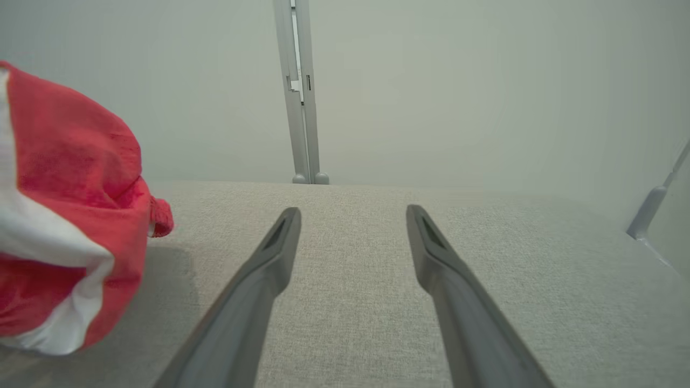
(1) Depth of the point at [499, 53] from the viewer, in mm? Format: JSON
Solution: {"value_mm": 579}
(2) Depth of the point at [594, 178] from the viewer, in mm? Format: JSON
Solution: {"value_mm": 689}
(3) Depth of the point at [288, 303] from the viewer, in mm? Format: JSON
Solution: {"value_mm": 224}
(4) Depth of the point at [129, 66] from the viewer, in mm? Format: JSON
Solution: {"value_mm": 672}
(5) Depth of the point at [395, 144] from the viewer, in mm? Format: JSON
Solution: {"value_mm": 710}
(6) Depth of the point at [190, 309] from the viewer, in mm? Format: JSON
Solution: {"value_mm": 219}
